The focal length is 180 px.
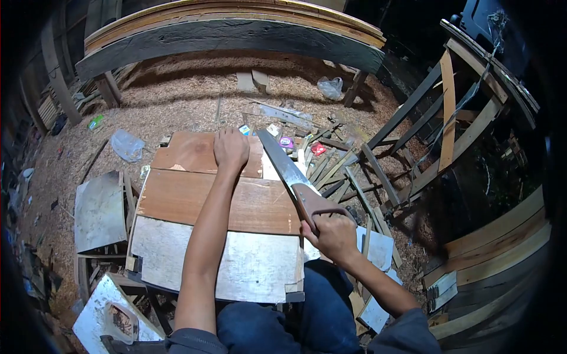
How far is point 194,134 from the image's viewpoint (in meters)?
0.45

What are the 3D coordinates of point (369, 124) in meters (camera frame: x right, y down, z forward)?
(0.682, -0.398, 1.217)

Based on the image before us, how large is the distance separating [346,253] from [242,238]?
0.21 metres

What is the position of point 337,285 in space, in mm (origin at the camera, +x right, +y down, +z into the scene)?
(146, 271, 379)

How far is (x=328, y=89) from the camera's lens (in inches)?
46.80

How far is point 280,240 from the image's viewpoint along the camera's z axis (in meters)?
0.36

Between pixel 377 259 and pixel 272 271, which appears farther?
pixel 377 259

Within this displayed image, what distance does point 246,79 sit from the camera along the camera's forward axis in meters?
1.10

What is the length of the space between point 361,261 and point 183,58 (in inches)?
62.11

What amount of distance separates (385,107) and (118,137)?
2.14 meters

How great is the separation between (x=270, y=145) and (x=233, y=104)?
2.415 ft

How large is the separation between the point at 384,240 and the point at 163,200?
91.5cm

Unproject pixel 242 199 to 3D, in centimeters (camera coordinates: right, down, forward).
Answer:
(-7.9, 4.9, 39.0)

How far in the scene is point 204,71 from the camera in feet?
3.46

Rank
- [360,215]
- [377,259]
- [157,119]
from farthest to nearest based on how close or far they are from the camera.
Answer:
[157,119] → [360,215] → [377,259]

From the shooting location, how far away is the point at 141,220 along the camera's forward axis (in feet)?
1.04

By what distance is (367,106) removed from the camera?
1.34m

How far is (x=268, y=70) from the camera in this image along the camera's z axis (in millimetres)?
1147

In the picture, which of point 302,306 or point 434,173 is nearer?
point 302,306

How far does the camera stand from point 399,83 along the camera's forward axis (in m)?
2.09

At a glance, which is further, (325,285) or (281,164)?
(281,164)

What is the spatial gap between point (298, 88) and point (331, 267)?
3.825ft

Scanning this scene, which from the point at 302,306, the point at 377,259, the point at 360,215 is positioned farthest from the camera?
the point at 360,215
